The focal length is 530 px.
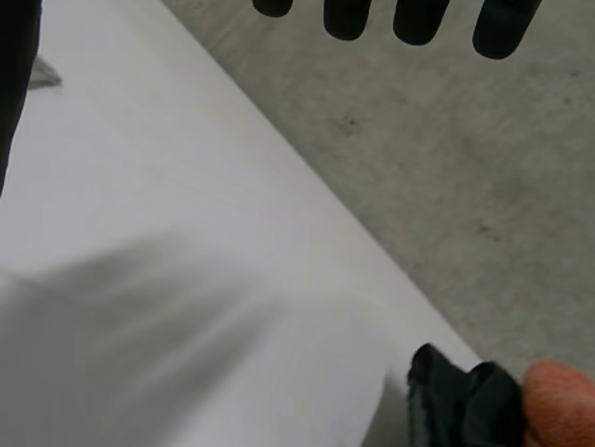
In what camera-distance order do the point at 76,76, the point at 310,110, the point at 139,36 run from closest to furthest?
the point at 76,76
the point at 139,36
the point at 310,110

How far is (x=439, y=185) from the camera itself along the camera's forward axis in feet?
2.124

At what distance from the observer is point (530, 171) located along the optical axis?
0.615m

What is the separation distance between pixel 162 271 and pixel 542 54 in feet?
1.639

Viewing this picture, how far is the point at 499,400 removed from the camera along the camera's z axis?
323mm

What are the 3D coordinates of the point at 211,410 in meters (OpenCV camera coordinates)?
(-0.041, 0.089, 0.249)

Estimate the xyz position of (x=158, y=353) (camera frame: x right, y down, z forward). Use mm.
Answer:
(-66, 62, 247)

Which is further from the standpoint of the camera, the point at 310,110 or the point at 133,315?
the point at 310,110

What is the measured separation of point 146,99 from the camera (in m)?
0.438

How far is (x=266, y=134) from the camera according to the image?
2.116ft

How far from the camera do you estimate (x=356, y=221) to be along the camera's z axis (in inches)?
26.53

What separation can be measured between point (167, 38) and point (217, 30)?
0.357 feet

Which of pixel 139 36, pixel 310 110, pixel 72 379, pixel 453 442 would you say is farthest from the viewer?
pixel 310 110

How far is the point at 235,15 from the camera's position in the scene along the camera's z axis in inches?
27.11

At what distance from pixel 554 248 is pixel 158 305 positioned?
50.4cm

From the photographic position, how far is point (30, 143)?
11.11 inches

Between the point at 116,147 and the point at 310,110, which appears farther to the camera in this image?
the point at 310,110

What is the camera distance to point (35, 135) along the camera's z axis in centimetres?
29.0

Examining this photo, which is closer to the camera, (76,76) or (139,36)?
(76,76)

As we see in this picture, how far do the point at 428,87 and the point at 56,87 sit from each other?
43.4cm

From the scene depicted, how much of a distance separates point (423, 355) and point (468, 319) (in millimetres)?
324

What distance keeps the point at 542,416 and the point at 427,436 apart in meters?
0.060

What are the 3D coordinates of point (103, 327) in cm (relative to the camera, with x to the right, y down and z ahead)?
(-8.8, 4.7, 23.2)
